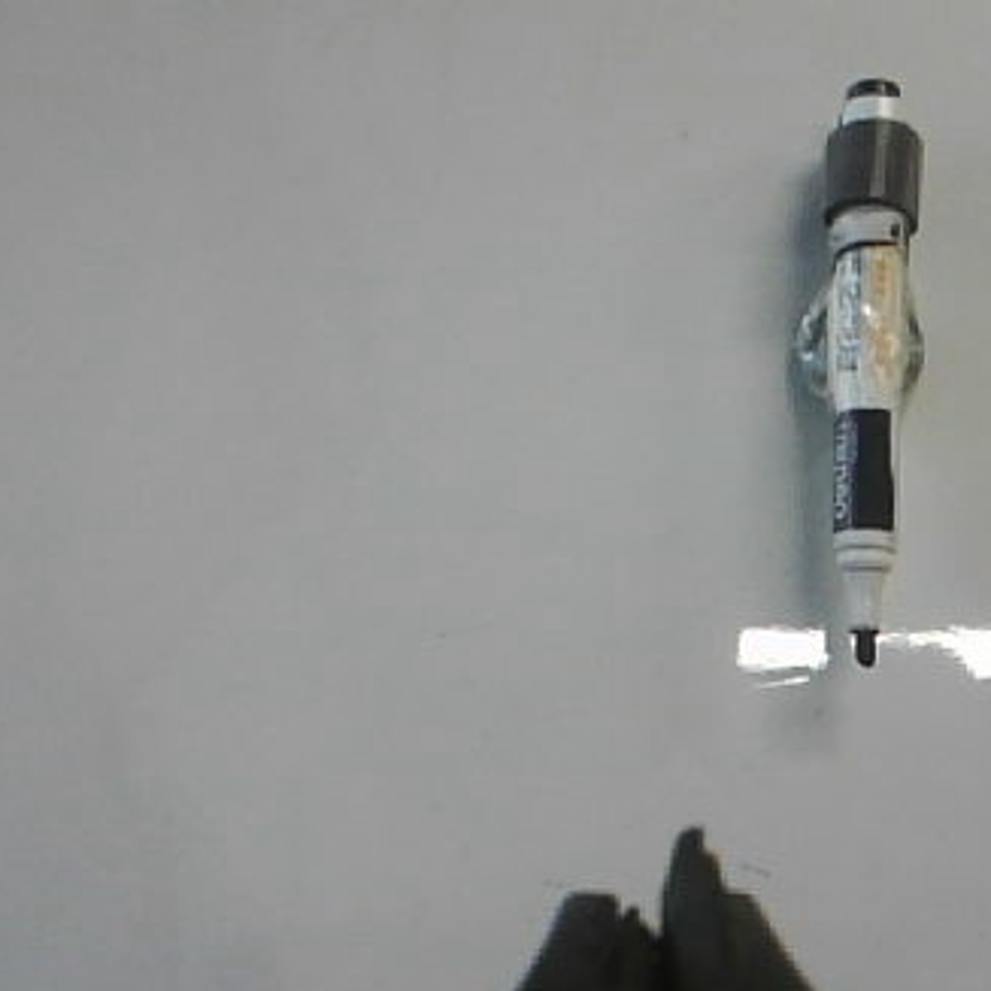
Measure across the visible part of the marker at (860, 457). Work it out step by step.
Physical span ≈ 13.6 cm
Edge pixels: (860, 83), (860, 662)
Apparent span = 662 - 83 = 579 px
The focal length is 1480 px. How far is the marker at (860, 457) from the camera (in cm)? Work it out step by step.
Depth = focal length · physical span / apparent span = 1480 · 13.6 / 579 = 34.8 cm
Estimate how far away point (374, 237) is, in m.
0.37
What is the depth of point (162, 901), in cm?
35.4
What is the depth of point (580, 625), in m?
0.36
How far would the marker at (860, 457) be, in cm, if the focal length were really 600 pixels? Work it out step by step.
Depth = focal length · physical span / apparent span = 600 · 13.6 / 579 = 14.1 cm
